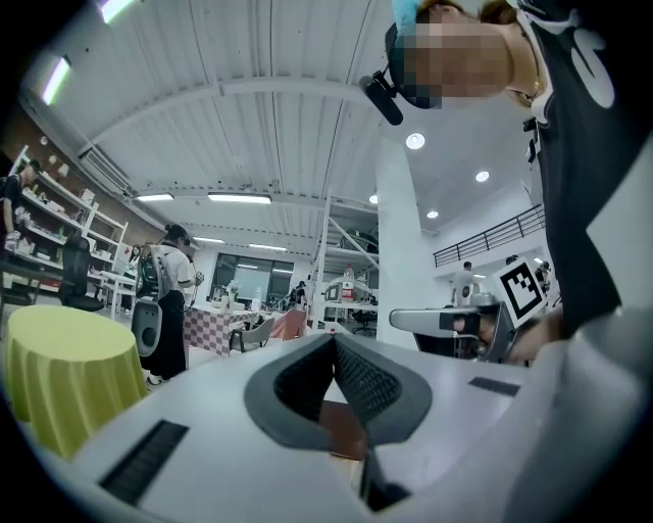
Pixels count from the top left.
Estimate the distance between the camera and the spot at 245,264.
Roughly 16.9 feet.

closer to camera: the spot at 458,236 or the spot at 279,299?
The spot at 279,299.

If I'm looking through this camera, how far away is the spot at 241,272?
Roughly 16.6 feet.

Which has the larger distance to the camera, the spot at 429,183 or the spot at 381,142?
The spot at 429,183.

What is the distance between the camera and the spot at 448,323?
Roughly 0.4 feet.

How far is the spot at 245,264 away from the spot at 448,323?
Roughly 19.6 feet.

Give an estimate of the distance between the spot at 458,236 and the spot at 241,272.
Roughly 31.4 feet.

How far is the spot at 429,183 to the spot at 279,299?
Roughly 22.4 feet.

